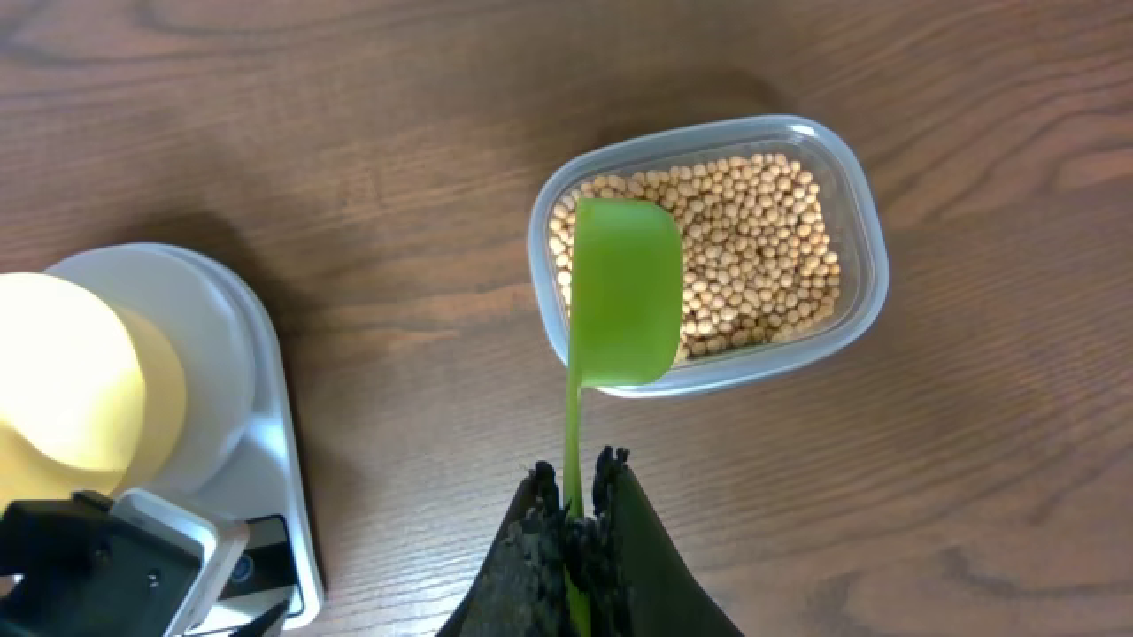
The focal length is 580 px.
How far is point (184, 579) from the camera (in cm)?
19.3
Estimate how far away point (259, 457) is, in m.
0.303
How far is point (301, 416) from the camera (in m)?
0.326
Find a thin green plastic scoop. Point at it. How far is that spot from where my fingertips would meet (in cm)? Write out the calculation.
Where the fingertips would meet: pixel (559, 526), depth ≈ 9.5 cm
Thin green plastic scoop: pixel (627, 236), depth ≈ 11.2 cm
Forward = object depth - fingertip depth = 11.2 - 9.5 = 1.7 cm
Right of the fingertips ≈ 1.3 cm
Down from the fingertips ≈ -5.0 cm
Straight-line distance = √(forward² + right² + down²) = √(1.7² + 1.3² + (-5.0)²) = 5.4 cm
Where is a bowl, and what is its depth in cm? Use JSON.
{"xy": [792, 135], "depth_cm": 27.2}
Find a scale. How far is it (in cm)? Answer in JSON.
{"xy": [234, 462], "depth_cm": 30.2}
